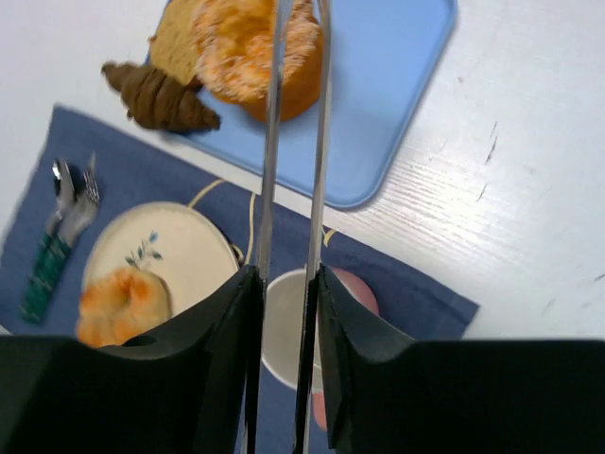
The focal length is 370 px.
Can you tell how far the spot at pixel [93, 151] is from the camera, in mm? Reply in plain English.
The spot at pixel [93, 151] sits about 450 millimeters away.
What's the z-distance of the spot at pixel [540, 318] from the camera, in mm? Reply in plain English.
292 millimeters or so.
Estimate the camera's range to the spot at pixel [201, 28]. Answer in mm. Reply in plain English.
Estimated at 310 millimeters.
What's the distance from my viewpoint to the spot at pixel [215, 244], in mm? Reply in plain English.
382 millimeters or so.
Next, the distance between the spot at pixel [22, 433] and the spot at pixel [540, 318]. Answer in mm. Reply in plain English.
Around 340 millimeters.
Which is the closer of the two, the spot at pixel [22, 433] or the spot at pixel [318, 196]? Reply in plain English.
Going with the spot at pixel [22, 433].
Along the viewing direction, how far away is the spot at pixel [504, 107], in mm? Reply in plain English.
Roughly 309 millimeters.
